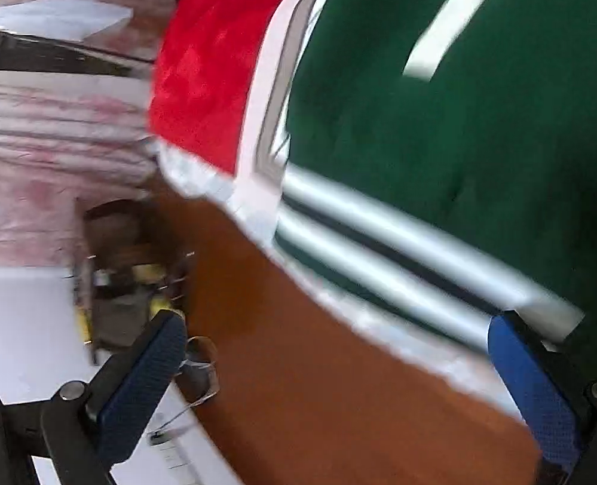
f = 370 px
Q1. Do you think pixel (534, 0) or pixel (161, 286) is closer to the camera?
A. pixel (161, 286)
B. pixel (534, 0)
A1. B

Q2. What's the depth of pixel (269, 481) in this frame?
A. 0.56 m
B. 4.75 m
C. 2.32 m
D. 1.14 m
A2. D

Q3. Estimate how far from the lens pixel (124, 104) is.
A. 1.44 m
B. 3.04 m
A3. A

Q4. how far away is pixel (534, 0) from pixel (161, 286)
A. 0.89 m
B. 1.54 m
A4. B

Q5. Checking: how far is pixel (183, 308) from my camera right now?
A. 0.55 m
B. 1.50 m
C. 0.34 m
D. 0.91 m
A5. B

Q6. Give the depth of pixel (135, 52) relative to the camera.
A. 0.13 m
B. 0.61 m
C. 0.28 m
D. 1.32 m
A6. D

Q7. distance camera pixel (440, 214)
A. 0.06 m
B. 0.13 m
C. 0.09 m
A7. B

